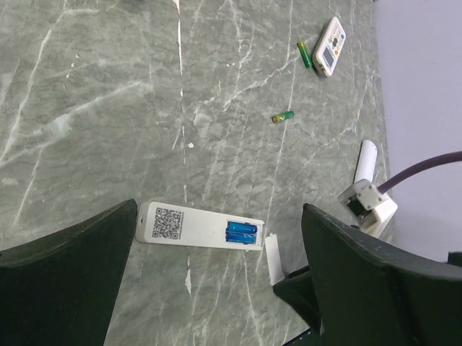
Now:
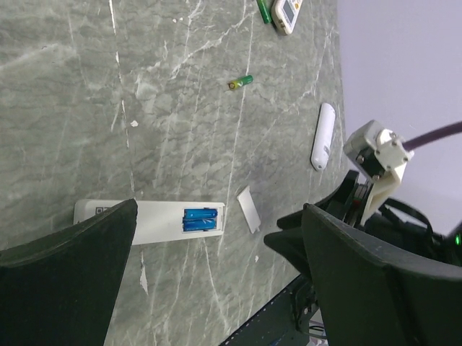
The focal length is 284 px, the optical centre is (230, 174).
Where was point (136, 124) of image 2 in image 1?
[192, 146]
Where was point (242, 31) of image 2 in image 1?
[285, 74]
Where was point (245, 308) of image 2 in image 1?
[280, 331]
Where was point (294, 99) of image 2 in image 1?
[334, 134]
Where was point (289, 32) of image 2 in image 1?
[329, 74]
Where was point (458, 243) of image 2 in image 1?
moved
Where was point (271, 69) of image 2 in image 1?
[311, 107]
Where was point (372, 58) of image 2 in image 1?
[416, 98]
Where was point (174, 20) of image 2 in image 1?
[227, 65]
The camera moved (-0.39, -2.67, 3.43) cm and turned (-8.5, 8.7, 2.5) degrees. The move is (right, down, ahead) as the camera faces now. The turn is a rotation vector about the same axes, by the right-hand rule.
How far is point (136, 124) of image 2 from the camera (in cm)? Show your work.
Match in image 1: (192, 146)
Lens distortion: small
With the camera's turn undone = (192, 146) rotated by (8.5, -8.7, -2.5) degrees = (143, 104)
Disparity in y = 104 - 124 = -20 px
Pixels from centre = 104 - 174 = -70 px
Depth = (focal length * move down - pixels from centre * move ahead) / disparity = (284 * (-2.67) - (-70) * 3.43) / (-20) = (-758.28 - (-240.1)) / (-20) = -518.18 / (-20) = 25.9 cm
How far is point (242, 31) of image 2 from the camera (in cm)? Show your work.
Match in image 1: (285, 74)
Lens distortion: small
With the camera's turn undone = (285, 74) rotated by (8.5, -8.7, -2.5) degrees = (238, 24)
Disparity in y = 24 - 31 = -7 px, too small to triangulate
Depth ≈ 37.5 cm
